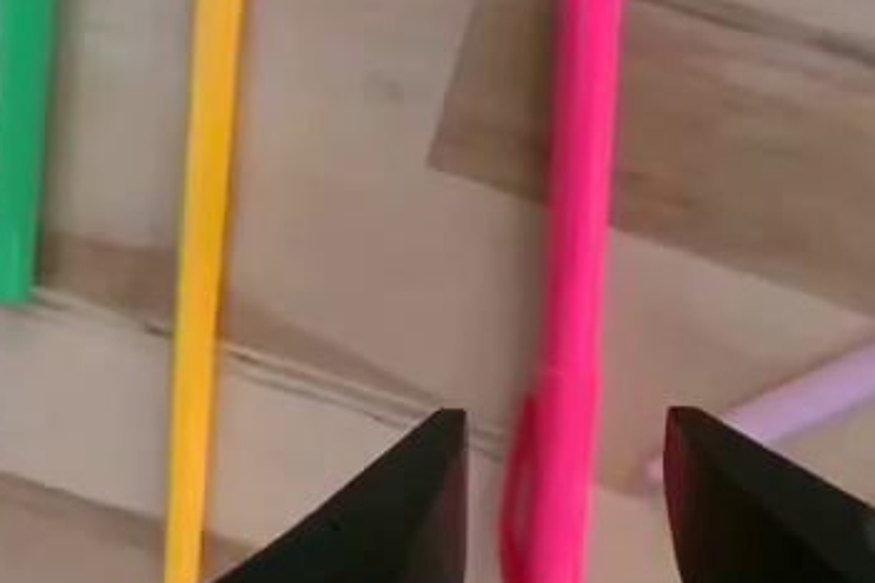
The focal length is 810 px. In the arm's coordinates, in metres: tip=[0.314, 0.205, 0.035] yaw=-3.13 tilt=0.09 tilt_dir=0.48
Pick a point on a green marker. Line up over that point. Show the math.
Green marker: pixel (16, 200)
Spot straight below the gripper: (575, 326)
Gap right in the picture ≈ -0.094 m
Gap up in the picture ≈ 0.024 m
Picture right, in the arm's axes = (cos(yaw), sin(yaw)) = (cos(-3.13), sin(-3.13)) = (-1.000, -0.012)
Picture up, in the arm's axes = (-sin(yaw), cos(yaw)) = (0.012, -1.000)
Move = gap right × picture right + gap up × picture up = -0.094 × (-1.000, -0.012) + 0.024 × (0.012, -1.000) = (0.094, -0.023) m
Target = tip + move = (0.314, 0.205) + (0.094, -0.023) = (0.408, 0.182) m
Length of the move = √(0.094² + (-0.023)²) = 0.097 m
Lined up before moving (within 0.02 m)? 0.097 ≥ 0.02, so no
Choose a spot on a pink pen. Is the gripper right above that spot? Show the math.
Pink pen: pixel (552, 447)
Spot straight below the gripper: (575, 326)
Gap right in the picture ≈ -0.003 m
Gap up in the picture ≈ -0.024 m
Picture right, in the arm's axes = (cos(yaw), sin(yaw)) = (cos(-3.13), sin(-3.13)) = (-1.000, -0.012)
Picture up, in the arm's axes = (-sin(yaw), cos(yaw)) = (0.012, -1.000)
Move = gap right × picture right + gap up × picture up = -0.003 × (-1.000, -0.012) + (-0.024) × (0.012, -1.000) = (0.003, 0.024) m
Target = tip + move = (0.314, 0.205) + (0.003, 0.024) = (0.317, 0.229) m
Length of the move = √(0.003² + 0.024²) = 0.024 m
Lined up (within 0.02 m)? 0.024 ≥ 0.02, so no
